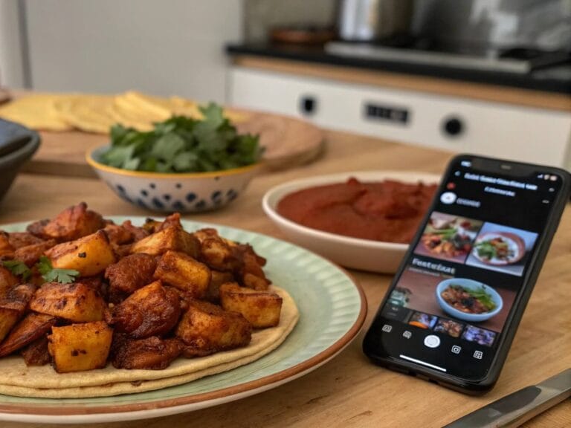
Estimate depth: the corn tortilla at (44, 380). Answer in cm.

approx. 55.1 centimetres

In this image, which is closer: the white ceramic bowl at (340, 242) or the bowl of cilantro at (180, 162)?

the white ceramic bowl

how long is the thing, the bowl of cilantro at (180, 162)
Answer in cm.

approx. 12.8 centimetres

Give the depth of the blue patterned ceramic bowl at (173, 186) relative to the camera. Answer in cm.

approx. 79.7 centimetres

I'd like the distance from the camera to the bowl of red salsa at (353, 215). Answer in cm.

approx. 72.7 centimetres

